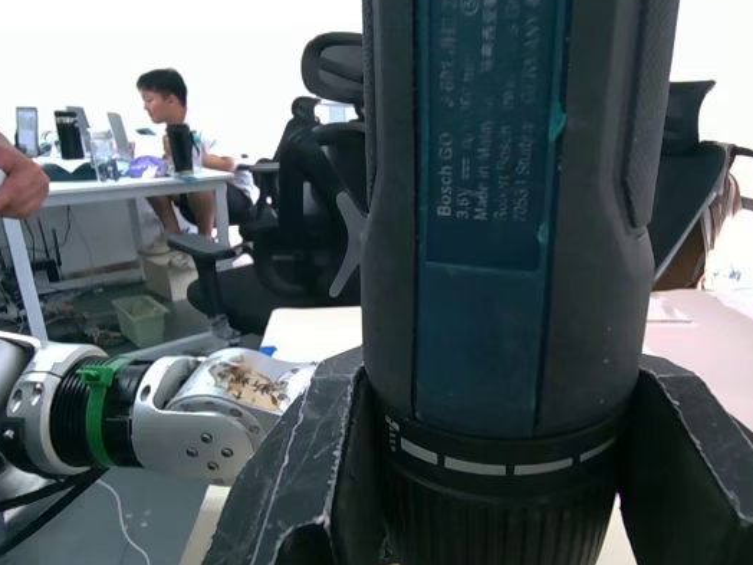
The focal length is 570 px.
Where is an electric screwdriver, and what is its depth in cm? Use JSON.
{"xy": [518, 75], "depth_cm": 5.8}
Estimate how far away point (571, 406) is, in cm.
6.8
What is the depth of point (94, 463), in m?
0.298
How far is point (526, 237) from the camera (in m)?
0.061
